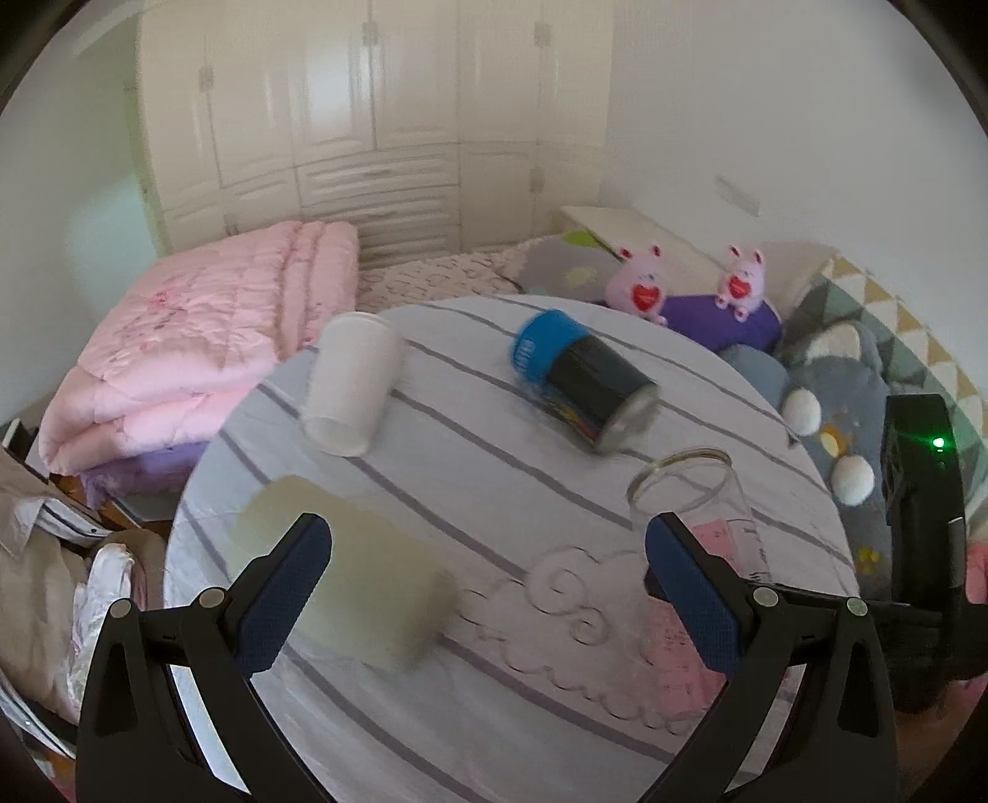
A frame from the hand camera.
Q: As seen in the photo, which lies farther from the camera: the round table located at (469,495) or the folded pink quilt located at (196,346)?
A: The folded pink quilt is the farther one.
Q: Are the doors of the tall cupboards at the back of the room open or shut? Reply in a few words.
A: They are shut
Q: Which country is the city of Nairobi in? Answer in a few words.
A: Kenya
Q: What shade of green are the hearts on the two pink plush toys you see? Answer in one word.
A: Red
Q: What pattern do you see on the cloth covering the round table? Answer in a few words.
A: Dark stripes on white
